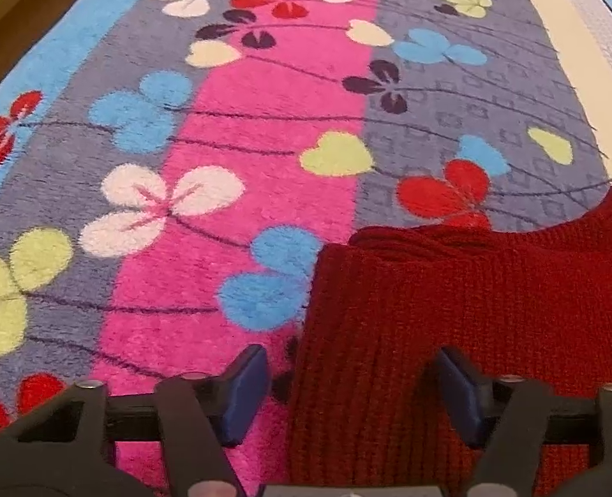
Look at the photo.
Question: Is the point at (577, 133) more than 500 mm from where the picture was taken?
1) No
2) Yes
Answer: 1

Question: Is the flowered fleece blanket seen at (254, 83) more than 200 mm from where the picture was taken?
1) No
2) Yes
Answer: 2

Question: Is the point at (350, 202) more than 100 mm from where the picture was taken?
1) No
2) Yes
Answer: 2

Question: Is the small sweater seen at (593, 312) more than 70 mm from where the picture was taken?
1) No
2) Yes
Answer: 2

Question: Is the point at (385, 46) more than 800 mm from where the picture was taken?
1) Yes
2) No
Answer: 2

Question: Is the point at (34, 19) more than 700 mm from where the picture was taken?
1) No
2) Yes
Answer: 2

